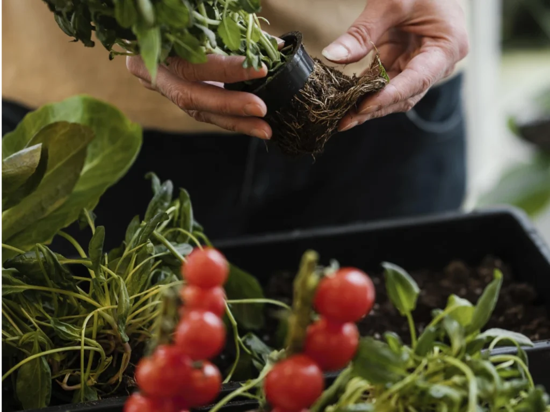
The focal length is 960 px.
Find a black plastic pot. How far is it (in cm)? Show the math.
Position in the image: (282, 76)
Edges: (261, 98), (305, 50)
Size in pixels = sqrt((305 - 261)^2 + (98 - 50)^2) = 65 px
Physical size ≈ 4.0 cm
Distance = focal length * physical size / size in pixels = 960 * 4.0 / 65 = 59.1 cm
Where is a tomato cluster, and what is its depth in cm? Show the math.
Position in the image: (323, 340)
Edges: (277, 411), (363, 273)
Size in pixels = sqrt((363 - 277)^2 + (411 - 273)^2) = 163 px
Physical size ≈ 7.4 cm
Distance = focal length * physical size / size in pixels = 960 * 7.4 / 163 = 43.6 cm
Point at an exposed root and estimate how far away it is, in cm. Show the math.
Position in the image: (321, 108)
Edges: (276, 143), (380, 60)
Size in pixels = sqrt((380 - 276)^2 + (143 - 60)^2) = 133 px
Physical size ≈ 8.4 cm
Distance = focal length * physical size / size in pixels = 960 * 8.4 / 133 = 60.6 cm
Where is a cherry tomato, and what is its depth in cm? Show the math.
Position in the image: (345, 296)
Edges: (315, 306), (373, 285)
Size in pixels = sqrt((373 - 315)^2 + (306 - 285)^2) = 62 px
Physical size ≈ 2.8 cm
Distance = focal length * physical size / size in pixels = 960 * 2.8 / 62 = 43.4 cm
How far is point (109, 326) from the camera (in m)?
0.59
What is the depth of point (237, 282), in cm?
66.8
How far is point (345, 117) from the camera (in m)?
0.62
